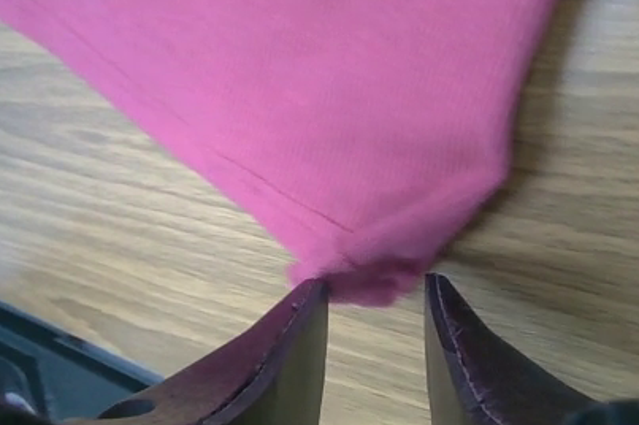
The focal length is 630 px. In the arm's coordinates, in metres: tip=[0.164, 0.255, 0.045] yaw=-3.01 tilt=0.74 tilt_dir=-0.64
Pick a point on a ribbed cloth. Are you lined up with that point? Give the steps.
Ribbed cloth: at (314, 5)
Going straight down, the gripper lands at: (407, 268)
Error right in the picture ~ -0.025 m
Error up in the picture ~ 0.064 m
Picture right, in the arm's axes = (cos(yaw), sin(yaw)) = (cos(-3.01), sin(-3.01)) = (-0.991, -0.131)
Picture up, in the arm's axes = (-sin(yaw), cos(yaw)) = (0.131, -0.991)
Move = error right * picture right + error up * picture up = -0.025 * (-0.991, -0.131) + 0.064 * (0.131, -0.991) = (0.033, -0.060) m
Target = tip + move = (0.164, 0.255) + (0.033, -0.060) = (0.197, 0.195) m
Distance to move = sqrt(0.033**2 + (-0.060)**2) = 0.068 m
Lined up (within 0.02 m)? 0.068 >= 0.02, so no
